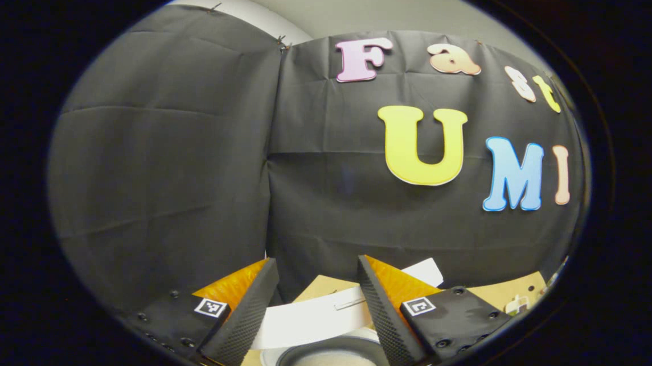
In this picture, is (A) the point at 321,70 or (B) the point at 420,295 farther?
(A) the point at 321,70

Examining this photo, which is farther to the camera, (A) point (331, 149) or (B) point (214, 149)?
(A) point (331, 149)

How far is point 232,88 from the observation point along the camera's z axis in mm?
623

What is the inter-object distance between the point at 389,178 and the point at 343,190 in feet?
0.640

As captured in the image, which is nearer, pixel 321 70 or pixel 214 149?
pixel 214 149

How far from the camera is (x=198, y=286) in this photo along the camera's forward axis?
0.461 m

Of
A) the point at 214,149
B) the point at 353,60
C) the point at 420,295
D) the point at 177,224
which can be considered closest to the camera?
the point at 420,295

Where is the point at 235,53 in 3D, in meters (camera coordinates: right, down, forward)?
(-0.430, -0.726, 0.588)

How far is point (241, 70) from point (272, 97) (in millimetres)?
249

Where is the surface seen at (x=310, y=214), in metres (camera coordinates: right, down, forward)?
(-0.070, 0.159, 0.791)

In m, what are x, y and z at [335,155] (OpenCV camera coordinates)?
(0.039, -0.132, 0.761)

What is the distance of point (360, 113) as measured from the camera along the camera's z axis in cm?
71.7

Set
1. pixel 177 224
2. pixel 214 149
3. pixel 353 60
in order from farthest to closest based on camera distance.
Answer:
pixel 353 60, pixel 214 149, pixel 177 224

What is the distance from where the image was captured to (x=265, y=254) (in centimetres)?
81.1

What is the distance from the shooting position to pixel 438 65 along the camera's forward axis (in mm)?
576

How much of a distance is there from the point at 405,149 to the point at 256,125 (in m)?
0.661

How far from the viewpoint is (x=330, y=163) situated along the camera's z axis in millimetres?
768

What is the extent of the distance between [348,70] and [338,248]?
965 millimetres

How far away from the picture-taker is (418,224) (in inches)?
24.89

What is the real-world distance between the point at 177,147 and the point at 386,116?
2.632 feet

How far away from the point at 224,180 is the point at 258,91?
53.1 cm

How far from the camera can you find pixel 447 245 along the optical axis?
1.876 feet

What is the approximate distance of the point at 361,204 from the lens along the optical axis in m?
0.719
